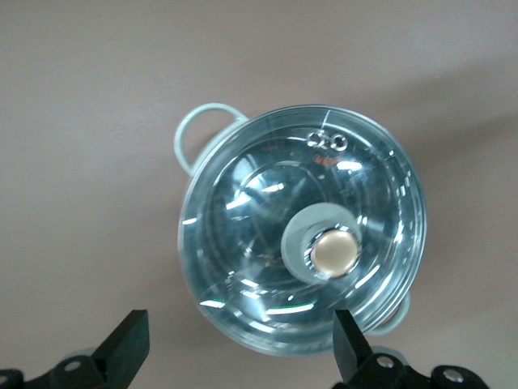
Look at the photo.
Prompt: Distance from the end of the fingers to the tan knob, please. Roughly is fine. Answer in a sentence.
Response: The tan knob lies roughly 10 cm from the fingertips.

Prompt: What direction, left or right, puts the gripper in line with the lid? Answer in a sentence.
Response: From the hand's current position, the lid is to the right.

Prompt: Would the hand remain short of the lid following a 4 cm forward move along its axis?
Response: yep

